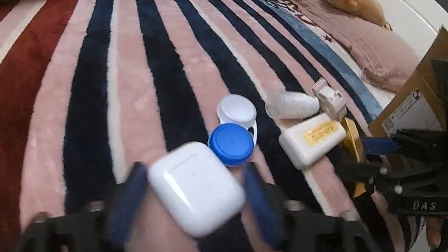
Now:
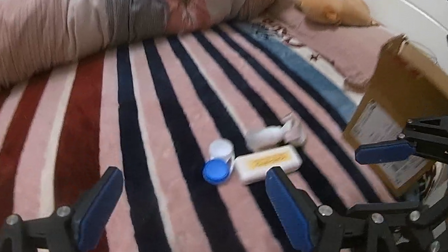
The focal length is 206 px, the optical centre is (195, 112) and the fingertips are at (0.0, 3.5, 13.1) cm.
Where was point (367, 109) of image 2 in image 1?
[409, 99]
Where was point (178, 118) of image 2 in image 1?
[166, 58]
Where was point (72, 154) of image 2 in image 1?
[3, 91]
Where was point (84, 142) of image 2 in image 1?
[25, 75]
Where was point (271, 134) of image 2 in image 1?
[303, 100]
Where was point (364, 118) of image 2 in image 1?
[404, 108]
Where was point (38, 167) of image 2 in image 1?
out of view
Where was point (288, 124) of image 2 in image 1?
[328, 91]
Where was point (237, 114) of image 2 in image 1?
[251, 69]
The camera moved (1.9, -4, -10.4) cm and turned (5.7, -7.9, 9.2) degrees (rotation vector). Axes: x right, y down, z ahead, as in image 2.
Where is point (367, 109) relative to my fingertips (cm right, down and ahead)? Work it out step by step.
Same point in image 1: (409, 99)
Lens distortion: too large to triangulate
Estimated depth ≈ 21.3 cm
Right of the camera ≈ 24.1 cm
Down from the camera ≈ -0.4 cm
From the fingertips = (right, down, depth) - fingertips = (24.1, -0.4, 21.3) - (0.0, 3.5, 13.1) = (24.1, -3.9, 8.2) cm
Between the fingers? no
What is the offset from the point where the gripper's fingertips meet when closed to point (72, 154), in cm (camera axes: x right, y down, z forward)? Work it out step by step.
Same point in image 1: (3, 91)
Lens distortion: too large to triangulate
Estimated depth ≈ 25.3 cm
Right of the camera ≈ -17.7 cm
Down from the camera ≈ 6.0 cm
From the fingertips = (right, down, depth) - fingertips = (-17.7, 6.0, 25.3) - (0.0, 3.5, 13.1) = (-17.7, 2.5, 12.2) cm
Between the fingers? no
